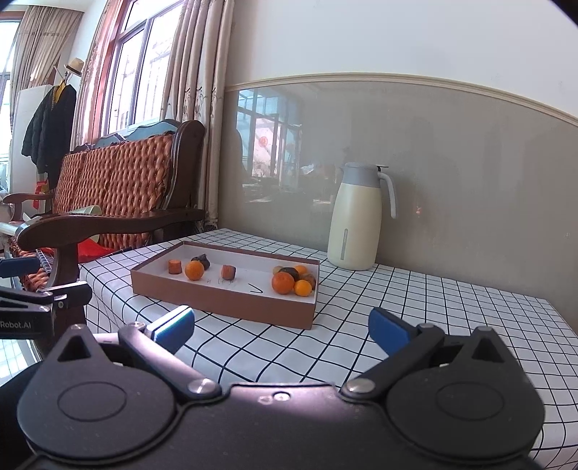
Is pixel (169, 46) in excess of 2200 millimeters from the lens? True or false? False.
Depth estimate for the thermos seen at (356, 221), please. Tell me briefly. The camera sees the thermos seen at (356, 221) at a depth of 649 millimeters.
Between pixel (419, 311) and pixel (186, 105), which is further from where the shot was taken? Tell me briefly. Measured from the camera, the farther of pixel (186, 105) and pixel (419, 311) is pixel (186, 105).
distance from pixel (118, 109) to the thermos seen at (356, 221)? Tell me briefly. Measured in 3D, the distance from pixel (118, 109) to the thermos seen at (356, 221) is 2158 millimeters.
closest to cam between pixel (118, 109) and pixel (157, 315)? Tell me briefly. Between pixel (157, 315) and pixel (118, 109), the nearer to the camera turns out to be pixel (157, 315).
